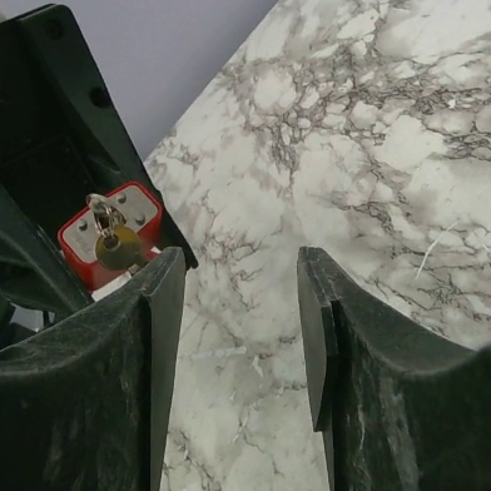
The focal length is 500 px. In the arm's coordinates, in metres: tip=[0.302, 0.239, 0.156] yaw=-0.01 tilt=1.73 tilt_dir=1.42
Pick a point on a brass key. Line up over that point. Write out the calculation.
Brass key: pixel (118, 247)
Going straight down, the gripper lands at: (458, 421)
Gap right in the image ≈ -0.032 m
Gap up in the image ≈ 0.008 m
Image right, in the arm's axes = (cos(yaw), sin(yaw)) = (cos(-0.01), sin(-0.01)) = (1.000, -0.010)
Image up, in the arm's axes = (-sin(yaw), cos(yaw)) = (0.010, 1.000)
Move = gap right · image right + gap up · image up = -0.032 · (1.000, -0.010) + 0.008 · (0.010, 1.000) = (-0.032, 0.008) m
New position = tip + move = (0.302, 0.239) + (-0.032, 0.008) = (0.270, 0.247) m
Length of the move = √((-0.032)² + 0.008²) = 0.033 m
Lined up before the move (within 0.02 m)? 0.033 ≥ 0.02, so no
